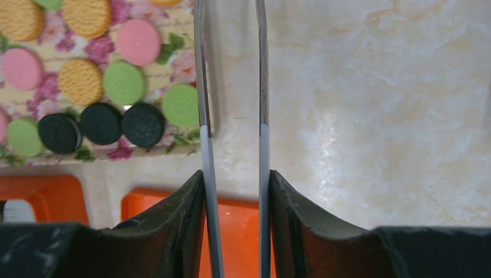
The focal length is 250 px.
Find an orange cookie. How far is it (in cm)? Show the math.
Position in the image: (80, 75)
Opposite edges: (80, 58), (80, 105)
Apparent span = 105 - 58 = 47 px
Physical span ≈ 4.7 cm
Distance from the camera = focal length × physical span / apparent span = 250 × 4.7 / 47 = 25.0 cm
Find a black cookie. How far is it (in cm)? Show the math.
Position in the image: (143, 121)
Opposite edges: (143, 103), (143, 147)
Apparent span = 147 - 103 = 44 px
Physical span ≈ 4.6 cm
Distance from the camera = focal length × physical span / apparent span = 250 × 4.6 / 44 = 26.1 cm
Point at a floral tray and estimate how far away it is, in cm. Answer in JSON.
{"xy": [60, 46], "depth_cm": 26.2}
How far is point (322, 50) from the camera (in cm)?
24.2
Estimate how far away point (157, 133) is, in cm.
25.9
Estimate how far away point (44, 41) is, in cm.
26.3
